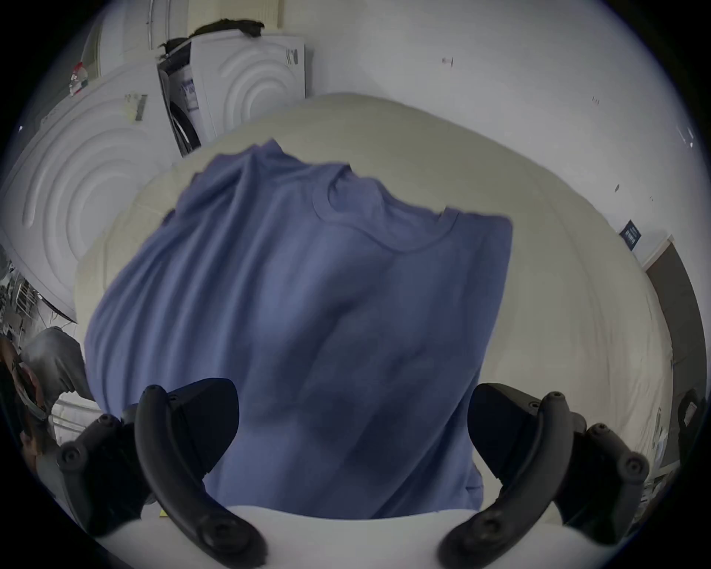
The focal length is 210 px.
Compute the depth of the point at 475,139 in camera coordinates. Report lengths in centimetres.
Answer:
48.1 cm.
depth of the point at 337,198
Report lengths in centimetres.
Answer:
21.8 cm.
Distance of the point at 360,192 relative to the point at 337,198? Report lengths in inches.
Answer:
1.1 in.
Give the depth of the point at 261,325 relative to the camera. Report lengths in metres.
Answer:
0.143 m.
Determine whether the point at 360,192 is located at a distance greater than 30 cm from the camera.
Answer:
No.
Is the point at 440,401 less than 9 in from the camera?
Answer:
Yes.
